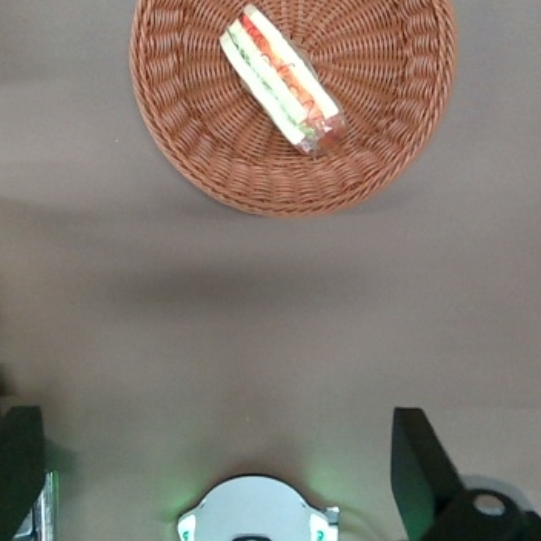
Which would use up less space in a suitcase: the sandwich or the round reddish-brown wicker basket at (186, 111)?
the sandwich
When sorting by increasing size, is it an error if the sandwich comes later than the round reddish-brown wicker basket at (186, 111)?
yes
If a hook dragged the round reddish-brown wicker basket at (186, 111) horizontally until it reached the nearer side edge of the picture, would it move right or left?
left
